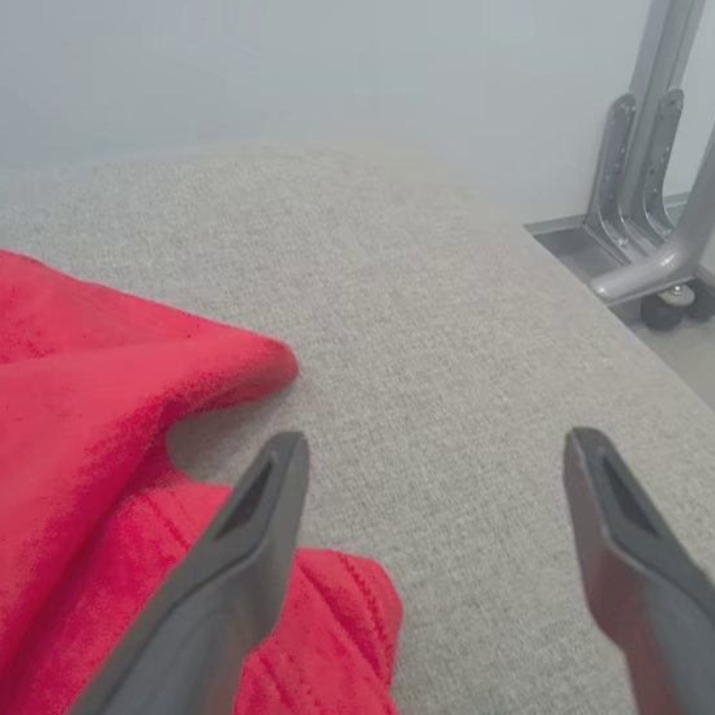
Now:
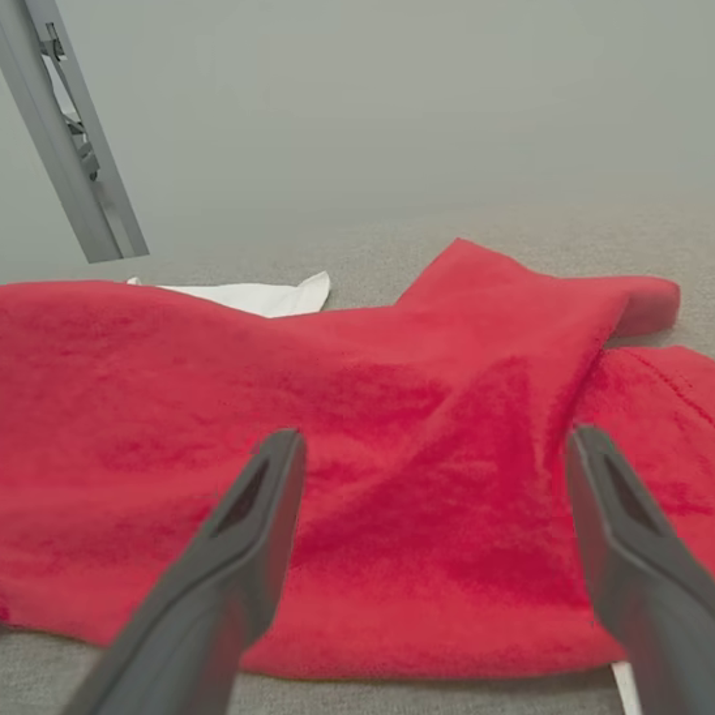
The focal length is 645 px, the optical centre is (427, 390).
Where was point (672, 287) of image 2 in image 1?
[269, 346]
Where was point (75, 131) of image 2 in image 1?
out of view
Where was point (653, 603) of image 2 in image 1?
on the gripper
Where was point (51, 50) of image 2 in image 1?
out of view
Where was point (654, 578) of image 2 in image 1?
on the gripper
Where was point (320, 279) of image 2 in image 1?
out of view
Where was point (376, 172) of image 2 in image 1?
out of view
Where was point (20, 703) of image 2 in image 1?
out of view
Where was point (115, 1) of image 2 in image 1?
out of view
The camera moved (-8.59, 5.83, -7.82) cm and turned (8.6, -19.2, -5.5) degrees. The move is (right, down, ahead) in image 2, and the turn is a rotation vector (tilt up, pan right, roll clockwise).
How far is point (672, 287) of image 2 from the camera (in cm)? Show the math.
In image 1: (269, 346)
Lens distortion: small
Corrected for the turn = (269, 346) rotated by (-8.6, 19.2, 5.5) degrees = (489, 439)
Parallax in x = 489 - 672 = -183 px
Pixels from centre = 489 - 427 = 62 px
Depth = (focal length * move right - pixels from centre * move ahead) / parallax = (645 * (-8.59) - 62 * (-7.82)) / (-183) = (-5540.55 - (-484.84)) / (-183) = -5055.71 / (-183) = 27.6 cm
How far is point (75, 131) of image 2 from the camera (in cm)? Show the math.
In image 1: out of view, so can't triangulate
Estimated depth: about 68.9 cm
